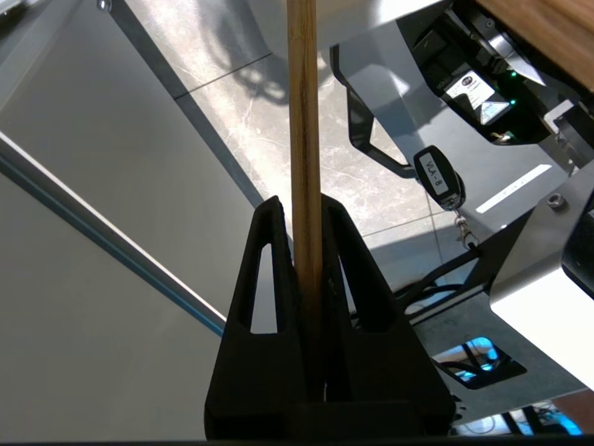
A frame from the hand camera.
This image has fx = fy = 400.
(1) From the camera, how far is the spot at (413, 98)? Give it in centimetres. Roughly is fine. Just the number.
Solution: 56
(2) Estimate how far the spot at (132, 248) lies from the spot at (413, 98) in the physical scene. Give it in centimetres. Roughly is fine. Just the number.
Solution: 41
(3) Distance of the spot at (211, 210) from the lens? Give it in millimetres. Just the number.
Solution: 696
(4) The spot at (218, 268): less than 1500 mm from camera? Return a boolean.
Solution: true
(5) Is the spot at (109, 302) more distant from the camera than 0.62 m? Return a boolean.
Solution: false
